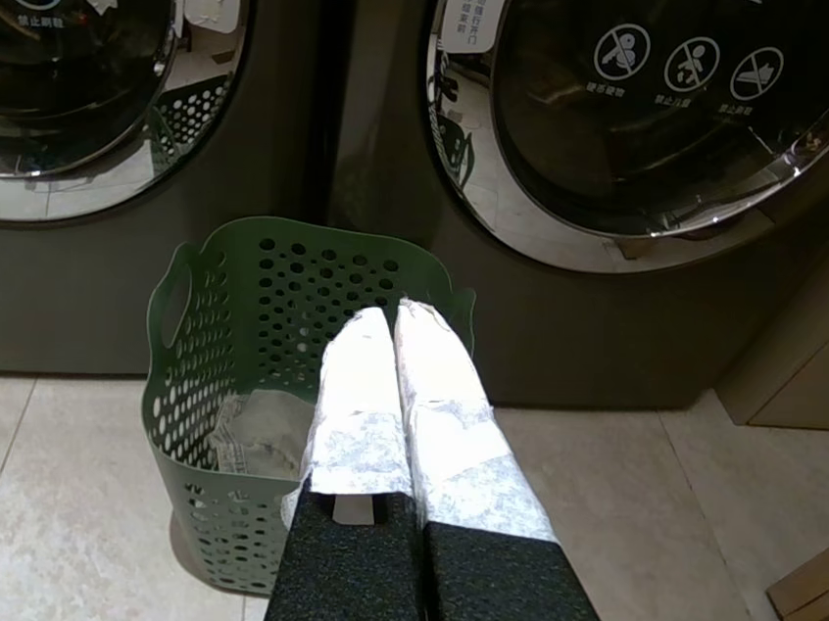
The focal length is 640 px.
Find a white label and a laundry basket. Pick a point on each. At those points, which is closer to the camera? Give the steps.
White label: pixel (478, 28), depth ≈ 61.9 cm
Laundry basket: pixel (282, 276), depth ≈ 86.9 cm
Depths: 61.9 < 86.9
Answer: white label
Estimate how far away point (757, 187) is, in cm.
76.6
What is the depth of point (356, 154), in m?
0.756
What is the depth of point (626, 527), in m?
0.946
